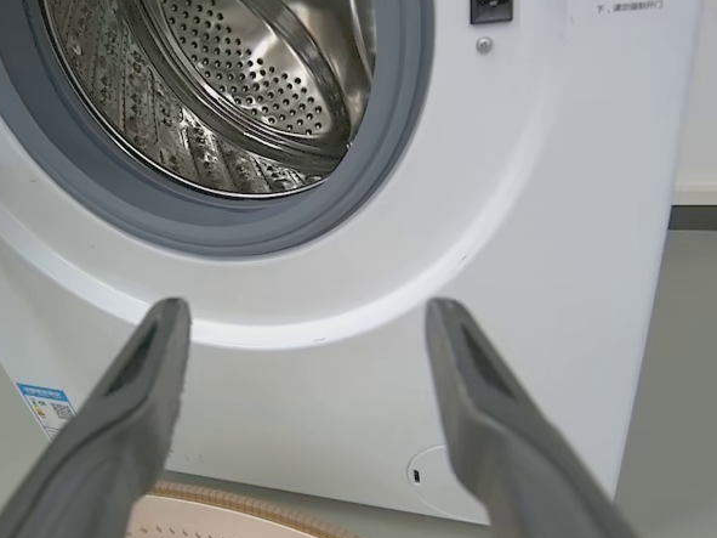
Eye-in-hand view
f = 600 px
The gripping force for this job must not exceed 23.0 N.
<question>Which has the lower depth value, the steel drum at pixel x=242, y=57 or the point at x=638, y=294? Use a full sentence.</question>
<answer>Between the point at x=638, y=294 and the steel drum at pixel x=242, y=57, the nearer to the camera turns out to be the point at x=638, y=294.</answer>
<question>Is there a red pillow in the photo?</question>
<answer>No, there isn't.</answer>
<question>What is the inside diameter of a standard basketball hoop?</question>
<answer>18 inches (about 46 cm)</answer>
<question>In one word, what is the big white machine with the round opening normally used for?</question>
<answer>Washing</answer>
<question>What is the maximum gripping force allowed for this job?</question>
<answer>The maximum gripping force is 23.0 N.</answer>
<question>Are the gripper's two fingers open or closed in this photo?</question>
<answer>The gripper is open.</answer>
